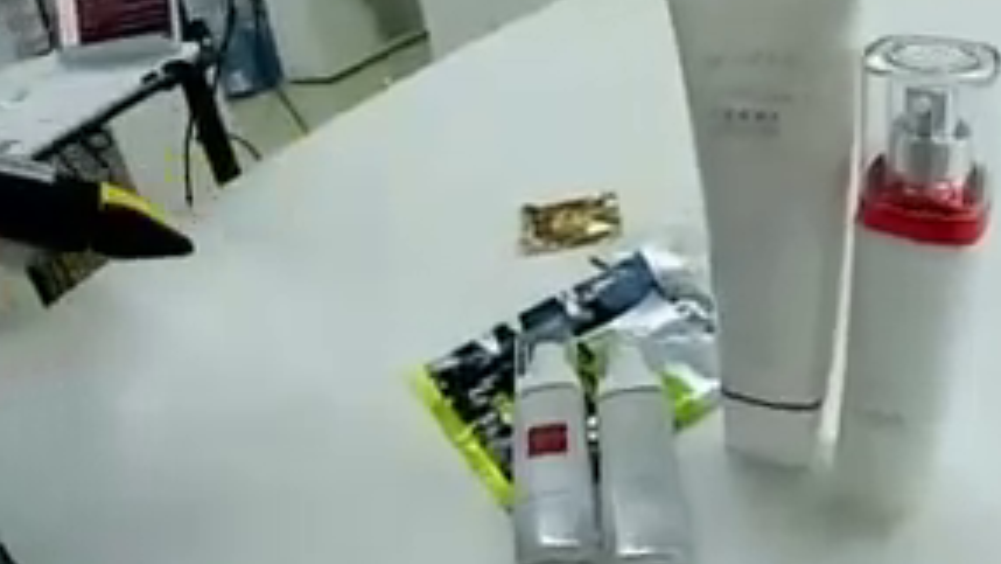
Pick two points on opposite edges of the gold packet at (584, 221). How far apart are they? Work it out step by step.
Real size: about 6.6 cm
Endpoints: (520, 232), (620, 215)
Apparent size = sqrt((620 - 520)^2 + (232 - 215)^2) = 101 px
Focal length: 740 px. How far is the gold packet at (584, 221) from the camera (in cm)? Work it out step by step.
Distance = focal length * real size / apparent size = 740 * 6.6 / 101 = 48.4 cm
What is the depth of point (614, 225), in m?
0.468
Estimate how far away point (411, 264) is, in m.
0.476
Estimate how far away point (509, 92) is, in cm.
74.4
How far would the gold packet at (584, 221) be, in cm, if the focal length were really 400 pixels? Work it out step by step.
Distance = focal length * real size / apparent size = 400 * 6.6 / 101 = 26.1 cm
